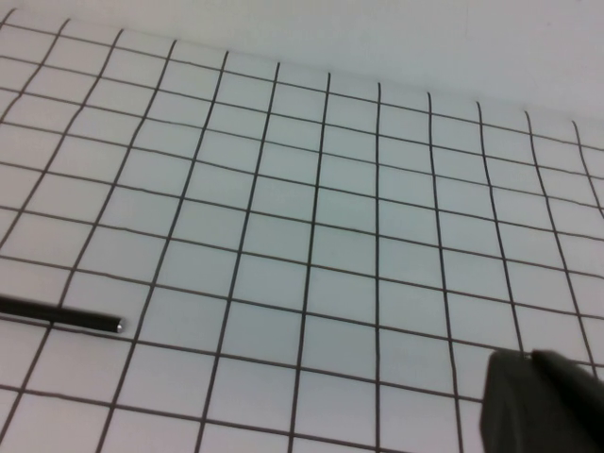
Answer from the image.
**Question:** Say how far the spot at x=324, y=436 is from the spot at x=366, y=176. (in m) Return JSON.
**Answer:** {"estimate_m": 0.248}

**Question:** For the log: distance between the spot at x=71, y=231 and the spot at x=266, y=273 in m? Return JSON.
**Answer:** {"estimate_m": 0.148}

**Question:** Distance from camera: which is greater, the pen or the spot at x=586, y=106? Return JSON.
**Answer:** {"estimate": "spot at x=586, y=106"}

